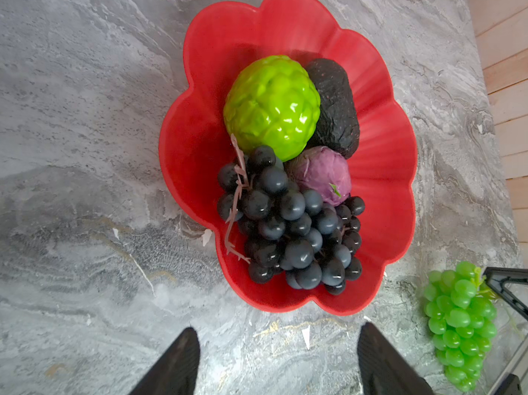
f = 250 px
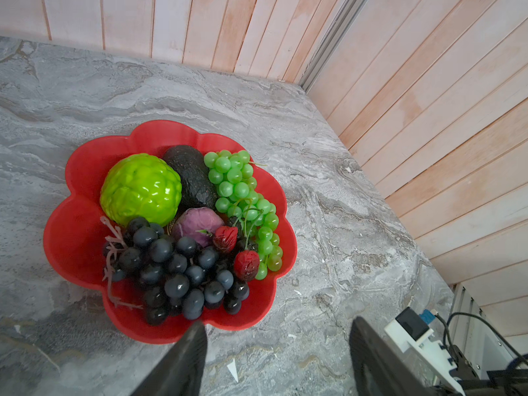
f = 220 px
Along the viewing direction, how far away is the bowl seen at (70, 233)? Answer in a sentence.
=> Measured from the camera, the bowl seen at (70, 233) is 201 millimetres away.
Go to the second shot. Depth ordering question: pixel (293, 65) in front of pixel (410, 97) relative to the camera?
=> no
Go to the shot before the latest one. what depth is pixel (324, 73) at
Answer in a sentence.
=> Looking through the camera, pixel (324, 73) is about 207 millimetres away.
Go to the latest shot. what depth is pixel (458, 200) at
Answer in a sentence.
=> The depth of pixel (458, 200) is 538 millimetres.
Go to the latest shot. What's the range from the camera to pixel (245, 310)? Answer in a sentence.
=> Pixel (245, 310) is at a depth of 233 millimetres.
